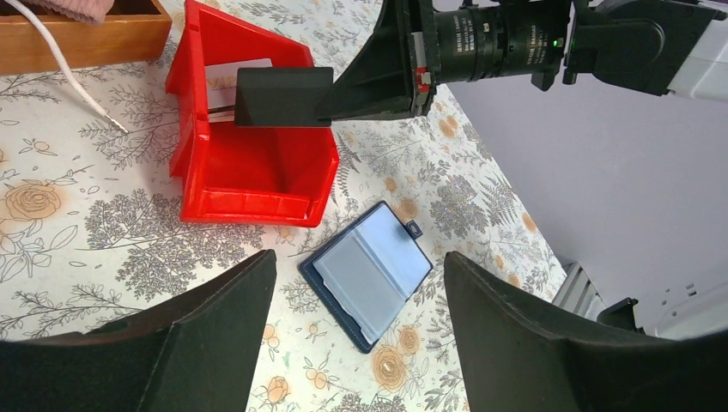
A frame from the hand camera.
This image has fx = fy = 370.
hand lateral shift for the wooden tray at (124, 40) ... 19.9 centimetres to the left
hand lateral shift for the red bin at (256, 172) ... 10.4 centimetres to the left
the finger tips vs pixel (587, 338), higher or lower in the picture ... higher
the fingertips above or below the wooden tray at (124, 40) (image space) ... below
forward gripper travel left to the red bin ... 17.6 centimetres
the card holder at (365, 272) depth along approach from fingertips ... 11.0 centimetres
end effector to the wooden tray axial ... 22.2 centimetres
